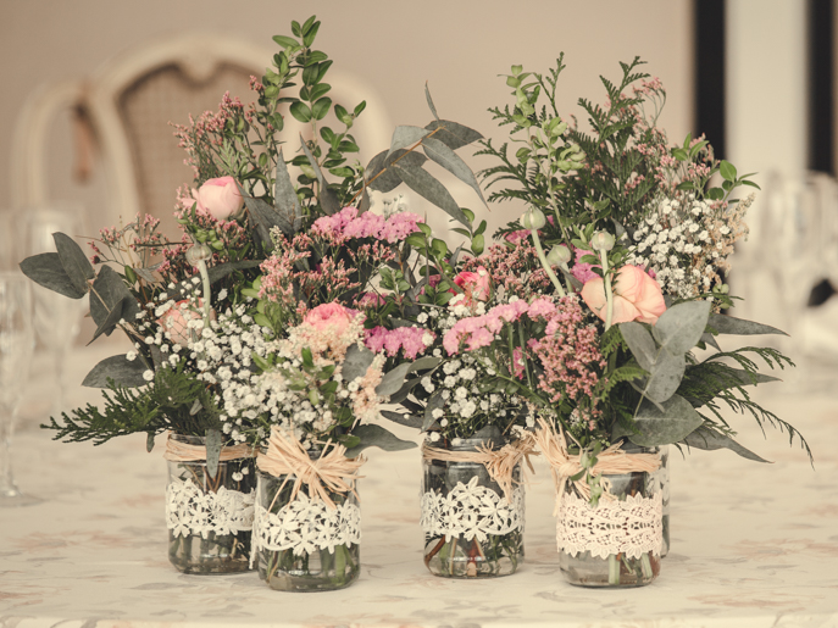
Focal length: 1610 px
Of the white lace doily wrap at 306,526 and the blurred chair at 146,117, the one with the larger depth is the blurred chair.
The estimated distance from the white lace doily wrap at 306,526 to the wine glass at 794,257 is 0.83m.
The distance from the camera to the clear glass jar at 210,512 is 1.05m.
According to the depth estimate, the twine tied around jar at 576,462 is 1.00m from the camera.
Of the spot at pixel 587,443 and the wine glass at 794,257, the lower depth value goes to the spot at pixel 587,443.
